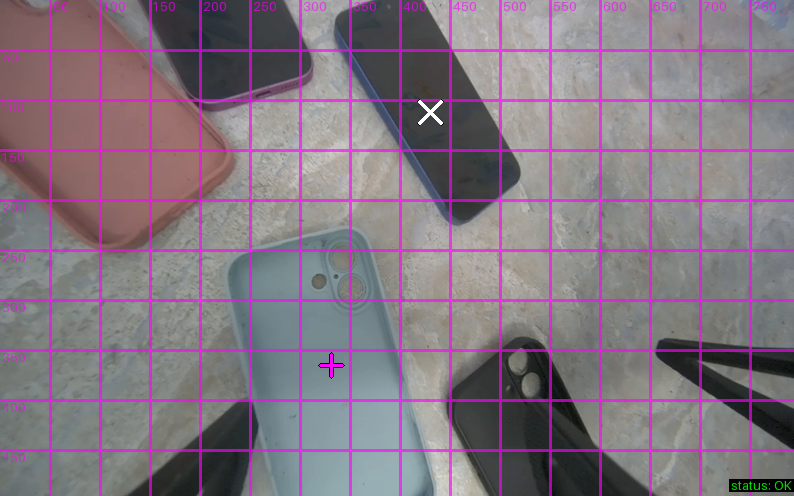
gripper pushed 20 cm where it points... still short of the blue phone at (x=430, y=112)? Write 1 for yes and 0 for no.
0
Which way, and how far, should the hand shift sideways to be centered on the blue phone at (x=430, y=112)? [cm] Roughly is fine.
Estimate: 3 cm to the right.
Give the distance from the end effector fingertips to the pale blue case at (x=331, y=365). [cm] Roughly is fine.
6 cm from the fingertips.
